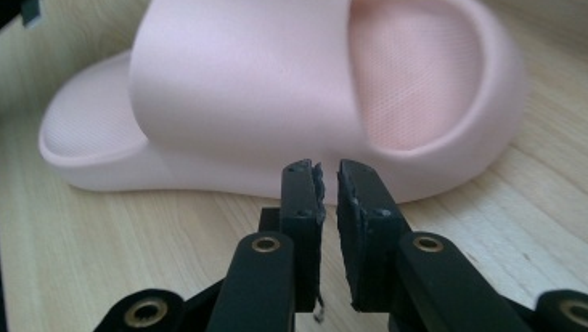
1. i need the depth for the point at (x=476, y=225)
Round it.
13 cm
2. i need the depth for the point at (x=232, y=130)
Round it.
14 cm
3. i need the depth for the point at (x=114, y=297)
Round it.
18 cm
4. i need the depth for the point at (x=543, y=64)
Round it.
15 cm
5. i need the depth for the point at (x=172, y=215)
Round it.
19 cm
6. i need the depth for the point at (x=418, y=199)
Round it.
14 cm
